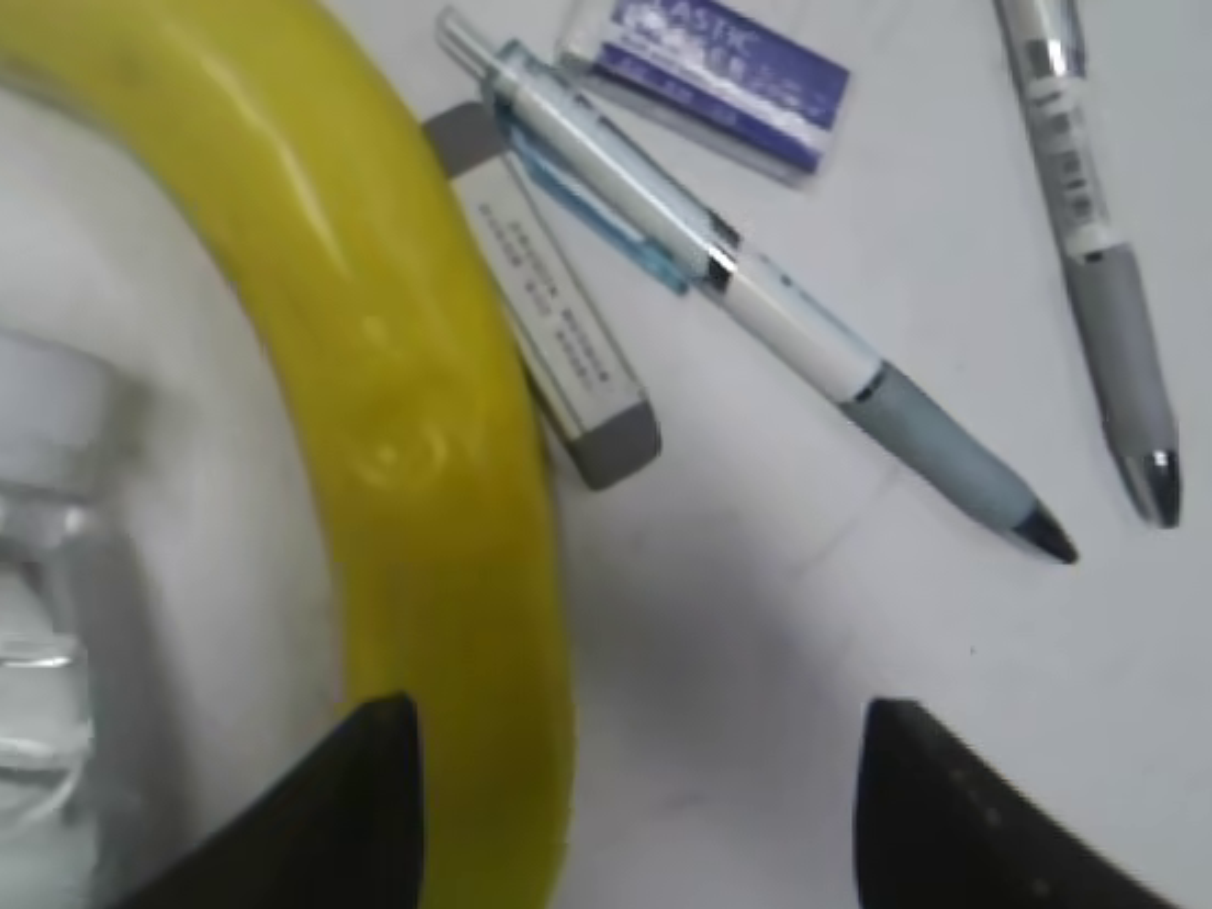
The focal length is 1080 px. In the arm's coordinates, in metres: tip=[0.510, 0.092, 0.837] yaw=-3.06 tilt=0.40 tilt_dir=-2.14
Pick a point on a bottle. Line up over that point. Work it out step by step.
Bottle: at (31, 648)
Going straight down, the gripper lands at: (572, 715)
Offset right in the image ≈ -0.079 m
Offset up in the image ≈ 0.006 m
Image right, in the arm's axes = (cos(yaw), sin(yaw)) = (cos(-3.06), sin(-3.06)) = (-0.997, -0.082)
Image up, in the arm's axes = (-sin(yaw), cos(yaw)) = (0.082, -0.997)
Move = offset right × image right + offset up × image up = -0.079 × (-0.997, -0.082) + 0.006 × (0.082, -0.997) = (0.079, 0.000) m
New position = tip + move = (0.510, 0.092) + (0.079, 0.000) = (0.589, 0.092) m
Length of the move = √(0.079² + 0.000²) = 0.079 m
Lined up before moving (within 0.02 m)? 0.079 ≥ 0.02, so no
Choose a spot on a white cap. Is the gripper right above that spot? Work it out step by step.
White cap: at (12, 407)
Going straight down, the gripper lands at: (572, 715)
Offset right in the image ≈ -0.073 m
Offset up in the image ≈ 0.043 m
Image right, in the arm's axes = (cos(yaw), sin(yaw)) = (cos(-3.06), sin(-3.06)) = (-0.997, -0.082)
Image up, in the arm's axes = (-sin(yaw), cos(yaw)) = (0.082, -0.997)
Move = offset right × image right + offset up × image up = -0.073 × (-0.997, -0.082) + 0.043 × (0.082, -0.997) = (0.076, -0.037) m
New position = tip + move = (0.510, 0.092) + (0.076, -0.037) = (0.586, 0.055) m
Length of the move = √(0.076² + (-0.037)²) = 0.085 m
Lined up (within 0.02 m)? 0.085 ≥ 0.02, so no
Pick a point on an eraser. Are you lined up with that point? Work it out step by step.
Eraser: at (690, 64)
Going straight down, the gripper lands at: (572, 715)
Offset right in the image ≈ 0.024 m
Offset up in the image ≈ 0.102 m
Image right, in the arm's axes = (cos(yaw), sin(yaw)) = (cos(-3.06), sin(-3.06)) = (-0.997, -0.082)
Image up, in the arm's axes = (-sin(yaw), cos(yaw)) = (0.082, -0.997)
Move = offset right × image right + offset up × image up = 0.024 × (-0.997, -0.082) + 0.102 × (0.082, -0.997) = (-0.016, -0.104) m
New position = tip + move = (0.510, 0.092) + (-0.016, -0.104) = (0.494, -0.012) m
Length of the move = √((-0.016)² + (-0.104)²) = 0.105 m
Lined up (within 0.02 m)? 0.105 ≥ 0.02, so no
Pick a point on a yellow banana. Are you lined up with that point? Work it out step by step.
Yellow banana: at (251, 104)
Going straight down, the gripper lands at: (572, 715)
Offset right in the image ≈ -0.043 m
Offset up in the image ≈ 0.082 m
Image right, in the arm's axes = (cos(yaw), sin(yaw)) = (cos(-3.06), sin(-3.06)) = (-0.997, -0.082)
Image up, in the arm's axes = (-sin(yaw), cos(yaw)) = (0.082, -0.997)
Move = offset right × image right + offset up × image up = -0.043 × (-0.997, -0.082) + 0.082 × (0.082, -0.997) = (0.050, -0.078) m
New position = tip + move = (0.510, 0.092) + (0.050, -0.078) = (0.560, 0.014) m
Length of the move = √(0.050² + (-0.078)²) = 0.093 m
Lined up (within 0.02 m)? 0.093 ≥ 0.02, so no
